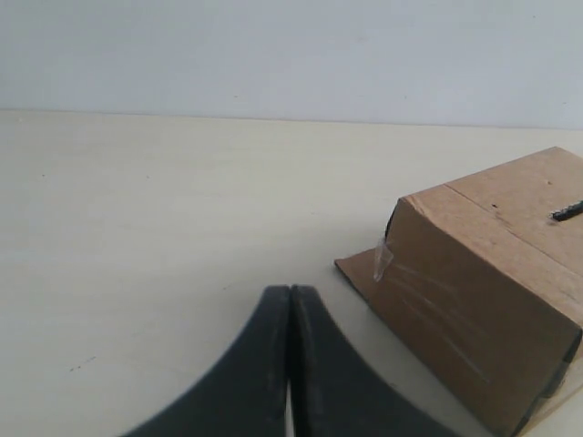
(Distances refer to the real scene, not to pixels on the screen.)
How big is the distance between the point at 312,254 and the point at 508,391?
0.20 m

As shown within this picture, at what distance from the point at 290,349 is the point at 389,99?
2.024 ft

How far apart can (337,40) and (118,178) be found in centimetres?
33.7

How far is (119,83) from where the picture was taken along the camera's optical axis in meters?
0.63

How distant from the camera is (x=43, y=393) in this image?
0.945 feet

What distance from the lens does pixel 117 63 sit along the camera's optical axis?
611mm

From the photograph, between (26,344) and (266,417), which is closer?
(266,417)

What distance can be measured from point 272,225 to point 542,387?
26.8 centimetres

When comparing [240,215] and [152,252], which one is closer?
[152,252]

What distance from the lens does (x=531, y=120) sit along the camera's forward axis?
0.70 metres

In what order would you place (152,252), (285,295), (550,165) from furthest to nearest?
(152,252), (550,165), (285,295)

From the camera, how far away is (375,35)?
24.02 inches

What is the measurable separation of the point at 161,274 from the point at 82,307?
0.06 meters

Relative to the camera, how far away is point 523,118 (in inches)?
27.62

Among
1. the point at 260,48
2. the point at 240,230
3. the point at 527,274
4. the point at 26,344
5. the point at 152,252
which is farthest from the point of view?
the point at 260,48

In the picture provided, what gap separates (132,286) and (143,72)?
357mm

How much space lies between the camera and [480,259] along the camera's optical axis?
263 millimetres

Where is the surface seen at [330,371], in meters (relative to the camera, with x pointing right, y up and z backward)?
(0.007, -0.029, -0.076)

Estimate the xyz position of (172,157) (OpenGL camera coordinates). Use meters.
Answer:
(-0.145, 0.050, -0.557)

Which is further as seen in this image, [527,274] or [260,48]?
[260,48]

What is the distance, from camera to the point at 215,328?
339mm

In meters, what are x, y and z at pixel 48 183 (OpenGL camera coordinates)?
(-0.262, 0.016, -0.492)

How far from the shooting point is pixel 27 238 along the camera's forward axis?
41.3 cm
